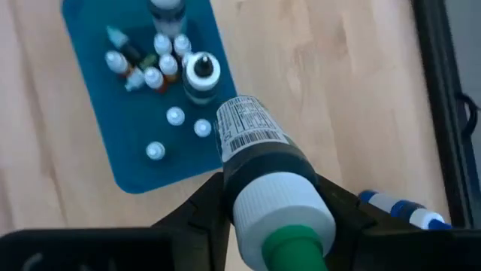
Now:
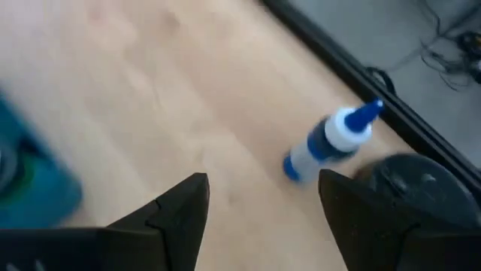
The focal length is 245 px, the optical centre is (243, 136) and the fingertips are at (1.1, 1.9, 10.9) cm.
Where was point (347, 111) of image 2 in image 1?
[436, 216]
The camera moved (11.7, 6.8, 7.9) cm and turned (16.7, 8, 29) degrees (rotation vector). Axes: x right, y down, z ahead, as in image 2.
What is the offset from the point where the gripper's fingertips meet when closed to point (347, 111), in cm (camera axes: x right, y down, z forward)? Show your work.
Same point in image 1: (436, 216)
Lens distortion: small
Without the rotation = (436, 216) rotated by (-16.7, -8, -29) degrees = (429, 189)
Disparity in x = 429 − 347 = 82 px
Pixels from centre = 429 − 243 = 186 px
Depth = (focal length × move right − pixels from centre × move ahead) / disparity = (245 × 11.7 − 186 × 7.9) / 82 = (2866.5 − 1469.4) / 82 = 1397.1 / 82 = 17.0 cm
Right of the camera = (x − centre x) × depth / focal length = (347 − 243) × 17.0 / 245 = 7.2 cm
Down from the camera = (y − centre y) × depth / focal length = (111 − 136) × 17.0 / 245 = -1.7 cm
Offset = (right, down, depth) − fingertips = (7.2, -1.7, 17.0) − (1.1, 1.9, 10.9) = (6.1, -3.6, 6.1) cm
Between the fingers? no
